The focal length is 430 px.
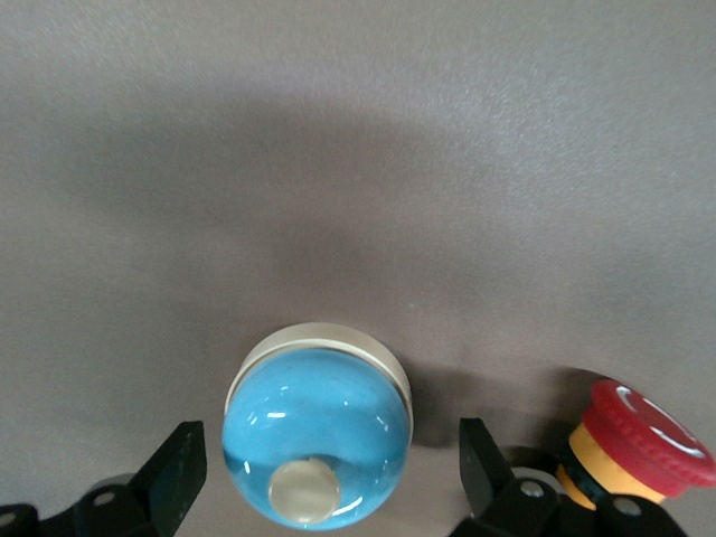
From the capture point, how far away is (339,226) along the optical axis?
0.138 meters

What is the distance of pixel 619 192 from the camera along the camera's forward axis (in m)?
0.133

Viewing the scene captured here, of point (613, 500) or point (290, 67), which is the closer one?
point (613, 500)

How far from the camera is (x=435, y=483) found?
164mm

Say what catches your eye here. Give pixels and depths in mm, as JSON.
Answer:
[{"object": "red button", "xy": [642, 442], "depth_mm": 122}, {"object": "blue bell", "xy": [317, 431], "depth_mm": 118}]

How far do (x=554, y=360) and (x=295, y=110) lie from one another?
4.67 inches

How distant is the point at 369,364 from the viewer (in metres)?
0.135

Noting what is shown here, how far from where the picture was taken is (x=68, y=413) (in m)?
0.161

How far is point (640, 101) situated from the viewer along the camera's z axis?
0.411 ft

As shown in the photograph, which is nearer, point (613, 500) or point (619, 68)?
point (613, 500)

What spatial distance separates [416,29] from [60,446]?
0.638ft

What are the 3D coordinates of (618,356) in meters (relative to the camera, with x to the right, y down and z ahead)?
(0.089, 0.030, 0.148)

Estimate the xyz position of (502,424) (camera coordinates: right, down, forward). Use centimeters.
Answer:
(5.1, 5.6, 15.6)

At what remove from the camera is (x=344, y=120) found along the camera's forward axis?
0.424 feet

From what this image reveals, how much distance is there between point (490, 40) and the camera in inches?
4.80

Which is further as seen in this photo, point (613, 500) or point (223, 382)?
point (223, 382)

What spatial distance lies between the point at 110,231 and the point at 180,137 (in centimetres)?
4.0

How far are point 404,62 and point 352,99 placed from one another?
0.018m
